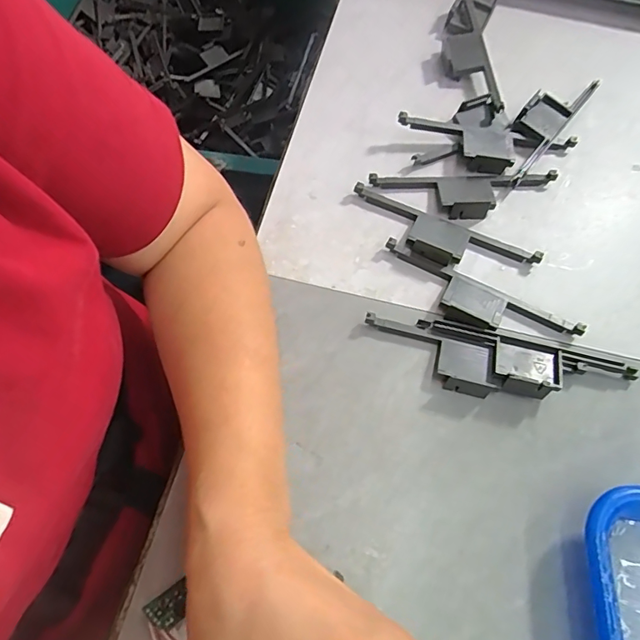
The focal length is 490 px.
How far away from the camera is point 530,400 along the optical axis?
30.4 cm

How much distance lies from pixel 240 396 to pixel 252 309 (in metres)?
0.050

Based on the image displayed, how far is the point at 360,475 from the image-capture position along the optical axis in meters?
0.282

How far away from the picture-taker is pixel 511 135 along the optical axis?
0.385m

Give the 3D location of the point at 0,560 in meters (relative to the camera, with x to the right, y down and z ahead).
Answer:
(-0.119, 0.089, 0.181)

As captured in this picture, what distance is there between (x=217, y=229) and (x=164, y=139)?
0.052m

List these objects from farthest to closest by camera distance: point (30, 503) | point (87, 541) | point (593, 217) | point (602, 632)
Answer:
point (593, 217), point (87, 541), point (602, 632), point (30, 503)

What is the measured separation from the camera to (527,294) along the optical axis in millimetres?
335

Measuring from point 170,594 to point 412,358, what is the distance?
0.625 ft

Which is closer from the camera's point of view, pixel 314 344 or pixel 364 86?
pixel 314 344

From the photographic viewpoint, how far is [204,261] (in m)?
0.254

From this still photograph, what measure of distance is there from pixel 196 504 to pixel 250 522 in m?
0.024

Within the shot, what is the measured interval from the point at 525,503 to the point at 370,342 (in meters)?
0.131

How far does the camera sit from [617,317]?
0.330 m

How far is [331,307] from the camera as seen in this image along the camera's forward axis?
1.081 feet

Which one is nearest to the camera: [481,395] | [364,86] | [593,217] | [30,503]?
[30,503]

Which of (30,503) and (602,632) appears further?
(602,632)

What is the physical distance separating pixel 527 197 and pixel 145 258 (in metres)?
0.284

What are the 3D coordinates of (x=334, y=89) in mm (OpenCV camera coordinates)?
(13, -198, 417)

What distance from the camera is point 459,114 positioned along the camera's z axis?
38.6 cm

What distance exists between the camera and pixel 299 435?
0.964 ft

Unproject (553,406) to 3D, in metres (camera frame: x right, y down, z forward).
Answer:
(0.146, 0.054, 0.304)

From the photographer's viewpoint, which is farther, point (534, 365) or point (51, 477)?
point (534, 365)
